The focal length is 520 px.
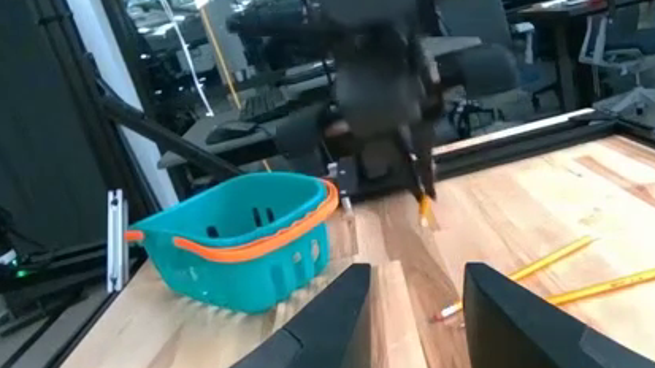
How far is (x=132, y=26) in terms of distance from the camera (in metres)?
3.398

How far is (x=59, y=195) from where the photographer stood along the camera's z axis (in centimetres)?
275.1

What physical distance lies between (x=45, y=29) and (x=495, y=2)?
299.7 cm

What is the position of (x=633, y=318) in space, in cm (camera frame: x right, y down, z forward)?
(22.5, 9.9, 35.5)

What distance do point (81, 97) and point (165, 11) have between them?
287.9 centimetres

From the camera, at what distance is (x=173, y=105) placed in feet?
11.636

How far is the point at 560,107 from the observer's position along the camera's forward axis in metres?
3.219

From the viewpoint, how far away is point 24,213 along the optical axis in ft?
8.818

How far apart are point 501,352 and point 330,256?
0.535 metres

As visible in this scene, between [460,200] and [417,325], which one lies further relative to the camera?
[460,200]

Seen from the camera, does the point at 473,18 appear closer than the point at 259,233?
No

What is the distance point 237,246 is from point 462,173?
15.96 inches

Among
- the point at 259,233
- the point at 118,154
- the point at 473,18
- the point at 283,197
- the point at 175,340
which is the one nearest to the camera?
the point at 259,233

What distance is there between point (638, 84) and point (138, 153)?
3556 mm

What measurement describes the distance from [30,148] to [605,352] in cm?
305.7

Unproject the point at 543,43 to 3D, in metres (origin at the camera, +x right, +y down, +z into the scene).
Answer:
(1.379, -0.897, 3.179)

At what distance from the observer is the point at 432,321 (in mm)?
428

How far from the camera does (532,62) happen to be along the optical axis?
128.44 inches

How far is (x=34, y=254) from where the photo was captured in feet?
2.913

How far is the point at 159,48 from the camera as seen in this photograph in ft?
11.286

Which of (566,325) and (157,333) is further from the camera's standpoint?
(157,333)

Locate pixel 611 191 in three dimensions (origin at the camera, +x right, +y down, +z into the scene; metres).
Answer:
(0.324, 0.008, 0.558)

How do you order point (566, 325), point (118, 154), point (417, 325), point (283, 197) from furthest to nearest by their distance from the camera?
point (118, 154)
point (283, 197)
point (417, 325)
point (566, 325)
